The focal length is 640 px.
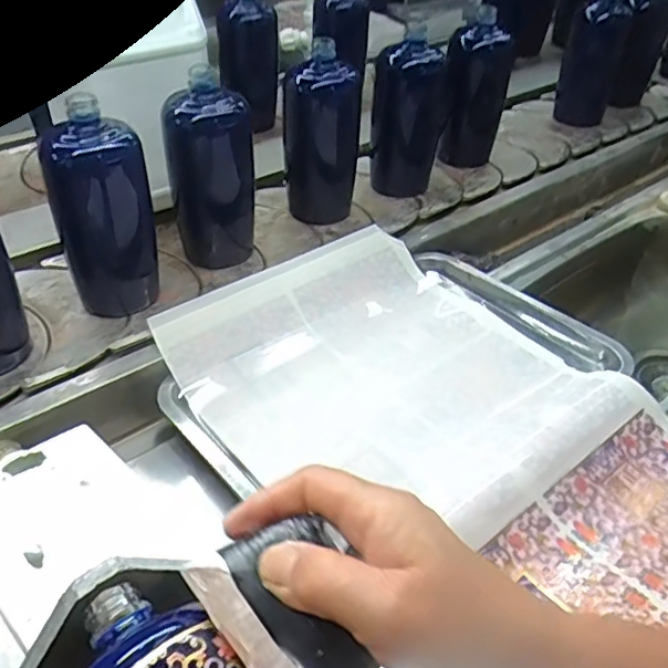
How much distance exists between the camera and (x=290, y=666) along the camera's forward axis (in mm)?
233

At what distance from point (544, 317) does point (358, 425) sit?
0.222 m

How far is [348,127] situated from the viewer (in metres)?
0.698

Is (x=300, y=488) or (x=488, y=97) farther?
(x=488, y=97)

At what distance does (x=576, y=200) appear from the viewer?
0.898 metres

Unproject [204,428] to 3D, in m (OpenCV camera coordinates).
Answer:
(-0.103, 0.075, 0.507)

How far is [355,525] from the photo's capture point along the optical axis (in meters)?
0.249

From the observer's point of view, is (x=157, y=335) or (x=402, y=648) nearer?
(x=402, y=648)

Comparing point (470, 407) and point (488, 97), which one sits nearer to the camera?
point (470, 407)

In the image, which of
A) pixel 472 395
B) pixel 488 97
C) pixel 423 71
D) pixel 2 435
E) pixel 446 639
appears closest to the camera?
pixel 446 639

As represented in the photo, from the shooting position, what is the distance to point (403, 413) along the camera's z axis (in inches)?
20.61

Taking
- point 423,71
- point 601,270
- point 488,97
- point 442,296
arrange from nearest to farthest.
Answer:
point 442,296 < point 423,71 < point 488,97 < point 601,270

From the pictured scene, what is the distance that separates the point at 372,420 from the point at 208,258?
0.871 ft

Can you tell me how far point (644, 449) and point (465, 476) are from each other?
14.9cm

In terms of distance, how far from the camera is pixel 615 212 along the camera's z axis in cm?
83.6

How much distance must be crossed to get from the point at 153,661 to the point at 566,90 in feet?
3.527

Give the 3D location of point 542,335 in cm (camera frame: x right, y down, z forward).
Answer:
(19.5, 0.2, 59.9)

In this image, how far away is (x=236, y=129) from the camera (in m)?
0.611

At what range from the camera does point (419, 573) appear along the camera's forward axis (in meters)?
0.224

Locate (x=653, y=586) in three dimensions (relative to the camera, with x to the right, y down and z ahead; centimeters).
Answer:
(20.2, 16.0, 40.7)

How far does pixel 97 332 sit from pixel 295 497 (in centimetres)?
38.9

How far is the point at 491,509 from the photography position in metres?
0.434

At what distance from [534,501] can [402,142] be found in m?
0.488
